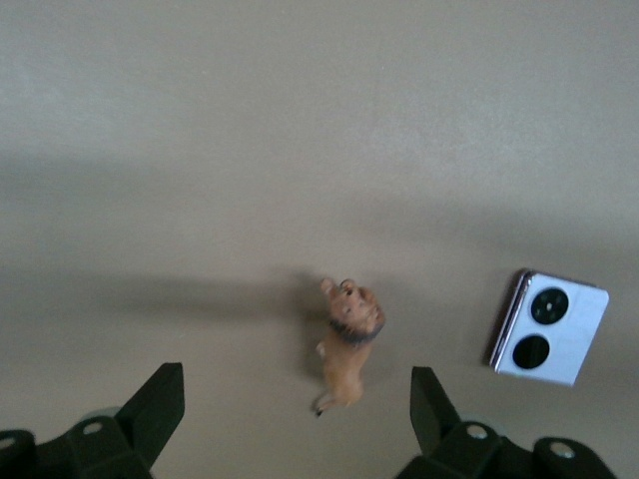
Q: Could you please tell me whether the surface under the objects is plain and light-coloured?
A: Yes, it is.
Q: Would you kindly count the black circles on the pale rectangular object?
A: Two circles
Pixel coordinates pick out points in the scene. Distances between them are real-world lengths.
Q: What's the length of the vector from the spot at (150, 172) to the spot at (438, 197)?
A: Close to 0.20 m.
Q: Please determine how far apart the spot at (179, 36) and the spot seen at (349, 349) are.
A: I get 0.22 m.
Q: Range to the spot seen at (349, 349)?
A: Around 0.24 m.
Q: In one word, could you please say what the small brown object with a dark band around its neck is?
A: Figurine
Q: Looking at this photo, is the spot at (179, 36) farther from the camera than the spot at (438, 197)? Reply YES or NO.
A: NO.
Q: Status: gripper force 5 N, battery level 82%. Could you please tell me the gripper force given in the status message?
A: 5 N
